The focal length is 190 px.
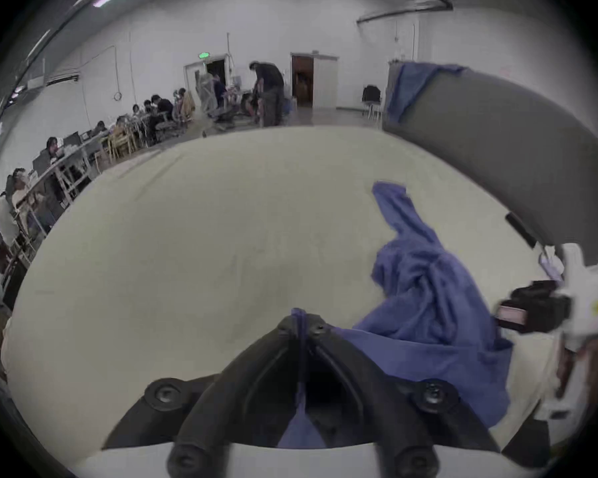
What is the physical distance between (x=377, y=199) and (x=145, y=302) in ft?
1.713

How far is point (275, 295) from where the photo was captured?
10.16 inches

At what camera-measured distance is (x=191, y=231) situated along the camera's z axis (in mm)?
350

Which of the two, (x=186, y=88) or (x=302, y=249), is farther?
(x=186, y=88)

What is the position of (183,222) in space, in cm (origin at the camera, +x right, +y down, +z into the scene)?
(-25.7, -3.6, 37.1)

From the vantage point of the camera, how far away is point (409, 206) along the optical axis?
1.334 ft

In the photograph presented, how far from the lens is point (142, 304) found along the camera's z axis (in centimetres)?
22.7

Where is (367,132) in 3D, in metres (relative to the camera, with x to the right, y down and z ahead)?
(0.422, -0.651, 0.990)

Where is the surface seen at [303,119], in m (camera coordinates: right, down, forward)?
(0.104, -2.860, 3.961)

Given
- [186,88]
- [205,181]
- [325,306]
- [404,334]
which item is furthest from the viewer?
[186,88]

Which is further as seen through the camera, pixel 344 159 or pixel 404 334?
pixel 344 159

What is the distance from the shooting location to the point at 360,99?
585.0cm

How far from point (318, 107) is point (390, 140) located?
260.24 inches

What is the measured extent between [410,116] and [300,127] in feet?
2.176

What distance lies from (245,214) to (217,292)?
18.4cm

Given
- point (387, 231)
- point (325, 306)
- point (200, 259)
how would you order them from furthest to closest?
point (387, 231), point (200, 259), point (325, 306)

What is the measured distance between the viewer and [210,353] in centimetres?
19.3

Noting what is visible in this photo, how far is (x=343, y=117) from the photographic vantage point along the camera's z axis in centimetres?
474.7

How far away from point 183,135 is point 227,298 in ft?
15.209

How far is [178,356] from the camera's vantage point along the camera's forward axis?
18.3 centimetres

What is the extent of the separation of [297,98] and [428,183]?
7.180m

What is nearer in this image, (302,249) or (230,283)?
(230,283)

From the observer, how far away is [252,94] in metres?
3.146
